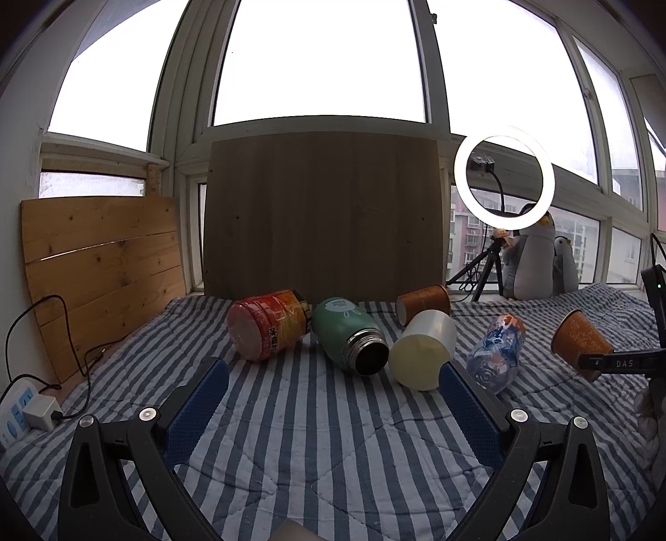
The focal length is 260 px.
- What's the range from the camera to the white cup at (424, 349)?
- 257 millimetres
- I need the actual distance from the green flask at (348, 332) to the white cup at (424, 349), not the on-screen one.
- 90 millimetres
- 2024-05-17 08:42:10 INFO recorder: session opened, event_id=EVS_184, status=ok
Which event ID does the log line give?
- EVS_184
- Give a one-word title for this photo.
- Containers
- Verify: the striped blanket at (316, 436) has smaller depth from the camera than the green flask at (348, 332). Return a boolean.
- true
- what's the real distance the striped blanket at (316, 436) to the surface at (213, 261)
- 471 millimetres
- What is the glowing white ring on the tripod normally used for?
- Lighting for photos or video
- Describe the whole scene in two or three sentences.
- Several containers lie on a striped cloth in front of large, bright windows, with the two jaws of a gripper in the foreground. Wooden boards lean at the back and left, and a lit ring lamp and plush penguins are on the right. Black cables and a white power strip are at the left edge.
